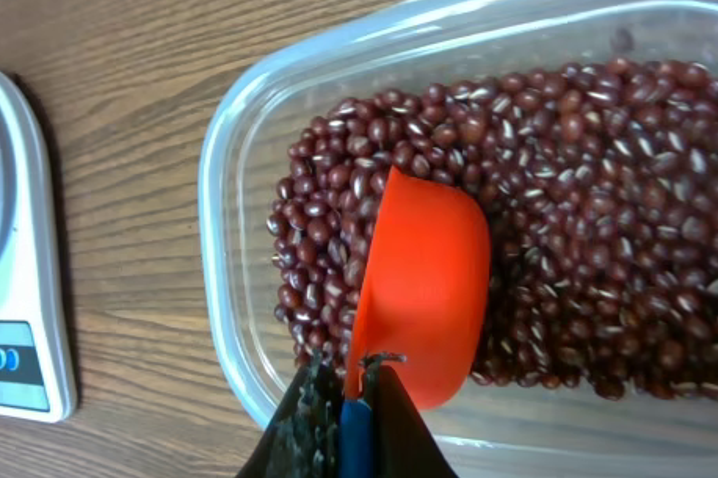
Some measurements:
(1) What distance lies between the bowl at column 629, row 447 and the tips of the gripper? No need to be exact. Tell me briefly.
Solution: The bowl at column 629, row 447 lies roughly 12 centimetres from the fingertips.
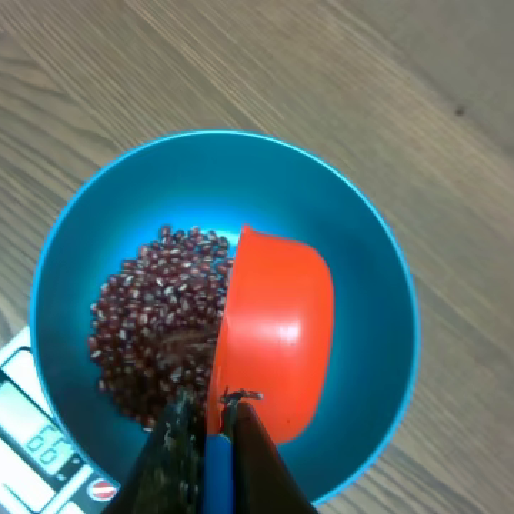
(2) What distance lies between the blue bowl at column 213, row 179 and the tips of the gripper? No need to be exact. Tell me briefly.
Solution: The blue bowl at column 213, row 179 lies roughly 17 centimetres from the fingertips.
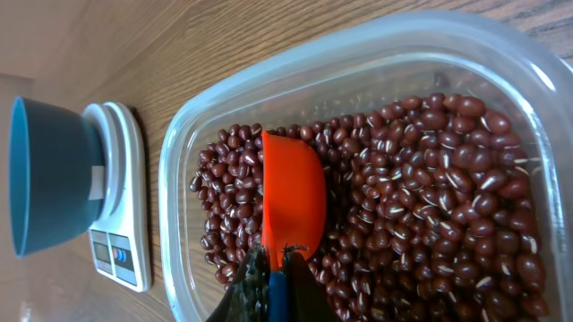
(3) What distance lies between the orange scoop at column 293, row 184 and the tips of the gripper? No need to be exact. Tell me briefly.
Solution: The orange scoop at column 293, row 184 lies roughly 3 centimetres from the fingertips.
